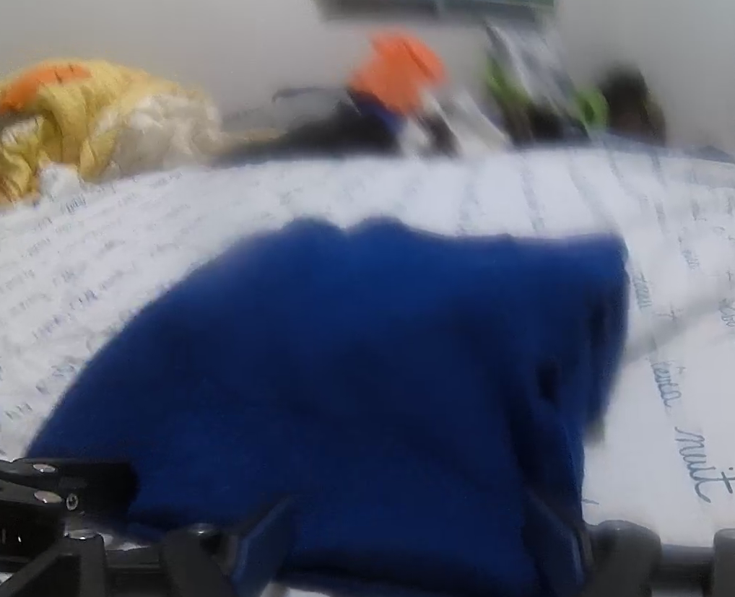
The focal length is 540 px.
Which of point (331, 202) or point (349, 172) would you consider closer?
point (331, 202)

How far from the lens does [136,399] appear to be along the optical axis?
7.53 inches

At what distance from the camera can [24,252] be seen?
20.25 inches

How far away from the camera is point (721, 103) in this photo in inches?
79.47

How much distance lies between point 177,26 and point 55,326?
2122mm

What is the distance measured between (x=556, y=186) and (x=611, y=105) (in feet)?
7.36

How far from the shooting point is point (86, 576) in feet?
0.22

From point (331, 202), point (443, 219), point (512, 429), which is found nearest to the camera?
point (512, 429)

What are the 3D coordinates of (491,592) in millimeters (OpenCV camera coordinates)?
(33, 79, 128)

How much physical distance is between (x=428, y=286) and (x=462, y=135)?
0.73 meters

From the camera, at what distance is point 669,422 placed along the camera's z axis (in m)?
0.20

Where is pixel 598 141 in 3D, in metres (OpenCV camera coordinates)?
(0.440, -0.320, 0.954)

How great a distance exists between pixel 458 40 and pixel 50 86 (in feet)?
6.46

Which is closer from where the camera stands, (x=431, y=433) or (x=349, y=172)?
(x=431, y=433)

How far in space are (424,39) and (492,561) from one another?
252.8 centimetres

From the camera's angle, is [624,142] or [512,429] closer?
[512,429]

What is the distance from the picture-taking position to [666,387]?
0.23m

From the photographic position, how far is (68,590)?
6.8cm

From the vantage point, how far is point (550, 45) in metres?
2.31

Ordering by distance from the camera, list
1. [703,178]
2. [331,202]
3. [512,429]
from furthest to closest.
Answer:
1. [703,178]
2. [331,202]
3. [512,429]

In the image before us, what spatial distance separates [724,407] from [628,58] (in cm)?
299.4

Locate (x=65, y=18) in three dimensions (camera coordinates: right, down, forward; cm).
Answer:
(-129.3, -123.8, 181.3)

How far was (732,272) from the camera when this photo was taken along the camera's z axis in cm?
35.1
